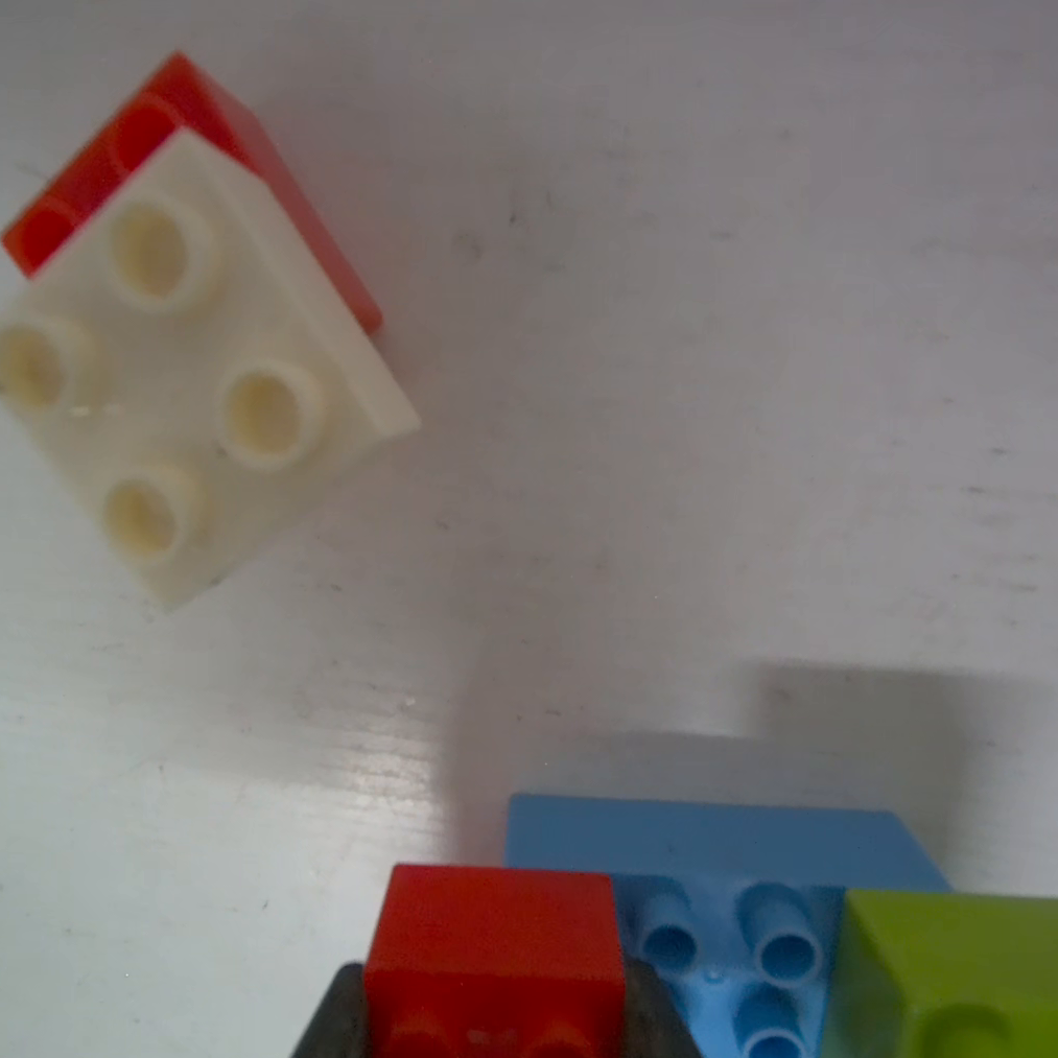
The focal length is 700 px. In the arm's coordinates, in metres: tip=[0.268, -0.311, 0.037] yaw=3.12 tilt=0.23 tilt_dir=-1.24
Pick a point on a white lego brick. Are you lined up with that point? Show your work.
White lego brick: pixel (178, 359)
Where the gripper would land: (498, 995)
Gap right in the picture: about -0.031 m
Gap up in the picture: about 0.076 m
Picture right, in the arm's axes = (cos(yaw), sin(yaw)) = (cos(3.12), sin(3.12)) = (-1.000, 0.022)
Picture up, in the arm's axes = (-sin(yaw), cos(yaw)) = (-0.022, -1.000)
Move = gap right * picture right + gap up * picture up = -0.031 * (-1.000, 0.022) + 0.076 * (-0.022, -1.000) = (0.029, -0.077) m
New position = tip + move = (0.268, -0.311) + (0.029, -0.077) = (0.297, -0.388) m
Distance to move = sqrt(0.029^2 + (-0.077)^2) = 0.082 m
Lined up (within 0.02 m)? 0.082 >= 0.02, so no
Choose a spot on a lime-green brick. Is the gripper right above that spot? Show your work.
Lime-green brick: pixel (1006, 1042)
Where the gripper would land: (498, 995)
Gap right in the picture: about 0.060 m
Gap up in the picture: about 0.005 m, after correcting for the viewing angle (in raw pixels, the point is below the landing spot)
Picture right, in the arm's axes = (cos(yaw), sin(yaw)) = (cos(3.12), sin(3.12)) = (-1.000, 0.022)
Picture up, in the arm's axes = (-sin(yaw), cos(yaw)) = (-0.022, -1.000)
Move = gap right * picture right + gap up * picture up = 0.060 * (-1.000, 0.022) + 0.005 * (-0.022, -1.000) = (-0.060, -0.004) m
New position = tip + move = (0.268, -0.311) + (-0.060, -0.004) = (0.208, -0.315) m
Distance to move = sqrt((-0.060)^2 + (-0.004)^2) = 0.060 m
Lined up (within 0.02 m)? 0.060 >= 0.02, so no
